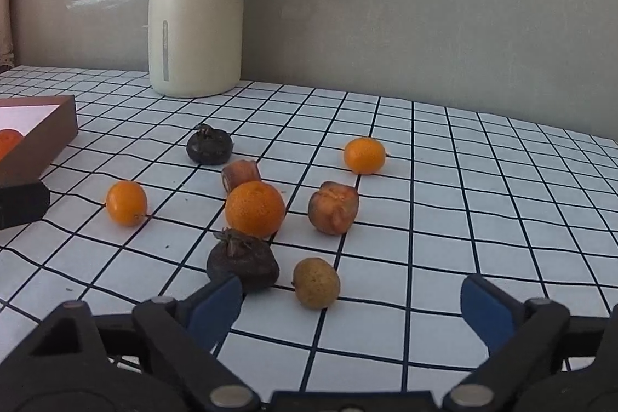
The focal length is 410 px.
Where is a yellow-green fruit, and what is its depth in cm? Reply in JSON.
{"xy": [315, 282], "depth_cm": 21.1}
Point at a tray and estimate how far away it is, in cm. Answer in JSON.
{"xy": [43, 135], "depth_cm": 30.0}
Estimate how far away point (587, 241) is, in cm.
30.3
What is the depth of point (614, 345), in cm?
6.4
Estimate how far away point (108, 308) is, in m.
0.194
